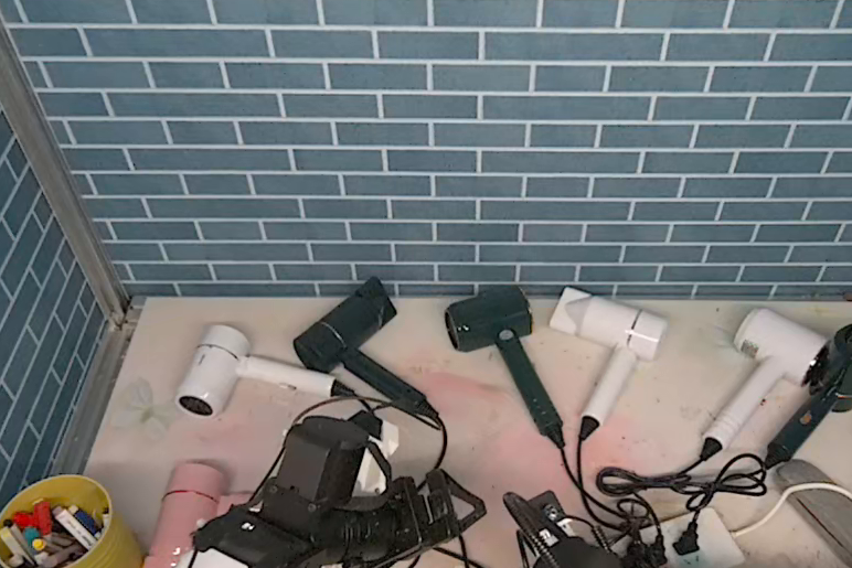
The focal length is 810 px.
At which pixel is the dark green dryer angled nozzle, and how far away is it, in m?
(336, 341), 1.114 m
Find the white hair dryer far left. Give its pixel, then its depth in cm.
(216, 362), 109.3 cm
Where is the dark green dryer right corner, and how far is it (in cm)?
(838, 375), 106.8 cm
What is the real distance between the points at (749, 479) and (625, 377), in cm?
21.8
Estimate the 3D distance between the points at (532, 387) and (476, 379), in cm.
8.6
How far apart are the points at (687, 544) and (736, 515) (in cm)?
9.2
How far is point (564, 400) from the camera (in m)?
1.110
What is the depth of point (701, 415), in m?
1.106
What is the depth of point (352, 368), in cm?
111.5
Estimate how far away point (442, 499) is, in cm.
73.1
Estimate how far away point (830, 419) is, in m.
1.075
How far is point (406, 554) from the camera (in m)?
0.730
